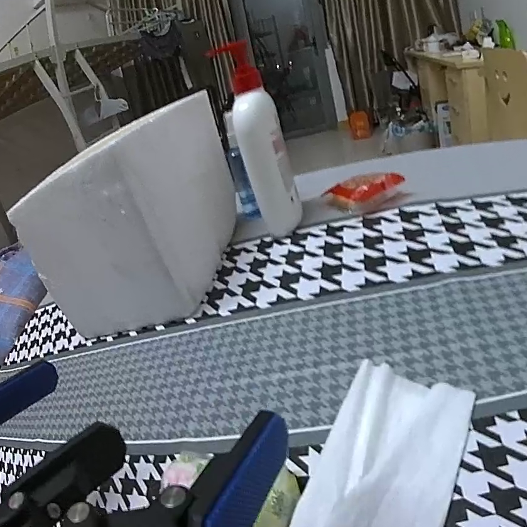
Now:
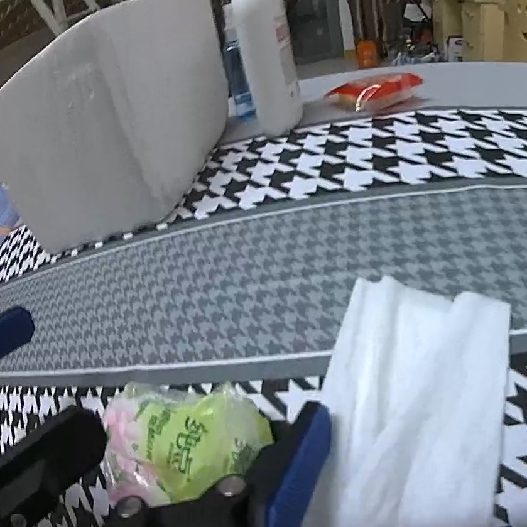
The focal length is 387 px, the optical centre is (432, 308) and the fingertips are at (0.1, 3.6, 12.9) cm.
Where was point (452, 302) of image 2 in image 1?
[429, 389]
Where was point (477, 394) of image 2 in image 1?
[440, 453]
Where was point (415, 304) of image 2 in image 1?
[401, 389]
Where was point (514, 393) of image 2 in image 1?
[476, 448]
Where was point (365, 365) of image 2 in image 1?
[358, 430]
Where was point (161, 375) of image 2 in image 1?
[207, 446]
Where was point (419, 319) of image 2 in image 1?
[403, 402]
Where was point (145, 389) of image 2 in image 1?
[195, 456]
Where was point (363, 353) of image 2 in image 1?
[357, 421]
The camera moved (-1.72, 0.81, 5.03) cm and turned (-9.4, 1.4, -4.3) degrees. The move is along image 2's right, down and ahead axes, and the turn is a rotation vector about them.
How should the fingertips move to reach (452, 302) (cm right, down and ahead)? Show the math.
In image 1: (429, 389)
Lens distortion: small
With the camera's turn undone = (429, 389) rotated by (9.4, -1.4, 4.3) degrees = (416, 324)
Shift in x = 416 - 452 = -36 px
Pixels from centre = 416 - 432 = -16 px
Depth = (focal length × move right - pixels from centre × move ahead) / shift = (387 × (-1.72) - (-16) × 5.03) / (-36) = (-665.64 - (-80.48)) / (-36) = -585.16 / (-36) = 16.3 cm
Right of the camera = (x - centre x) × depth / focal length = (452 - 432) × 16.3 / 387 = 0.8 cm
Down from the camera = (y - centre y) × depth / focal length = (302 - 308) × 16.3 / 387 = -0.3 cm
Offset = (right, down, depth) - fingertips = (0.8, -0.3, 16.3) - (0.1, 3.6, 12.9) = (0.7, -3.9, 3.4) cm
Is that point where the fingertips would close? no
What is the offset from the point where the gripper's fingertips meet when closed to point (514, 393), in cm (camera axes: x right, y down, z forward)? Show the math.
In image 1: (476, 448)
Lens distortion: small
With the camera's turn undone = (476, 448) rotated by (9.4, -1.4, 4.3) degrees = (457, 382)
Shift in x = 457 - 514 = -57 px
Pixels from centre = 457 - 432 = 25 px
Depth = (focal length × move right - pixels from centre × move ahead) / shift = (387 × (-1.72) - 25 × 5.03) / (-57) = (-665.64 - 125.75) / (-57) = -791.39 / (-57) = 13.9 cm
Right of the camera ≈ 3.1 cm
Down from the camera ≈ 3.2 cm
Offset = (right, down, depth) - fingertips = (3.1, 3.2, 13.9) - (0.1, 3.6, 12.9) = (3.0, -0.4, 1.0) cm
Is that point where the fingertips would close? maybe
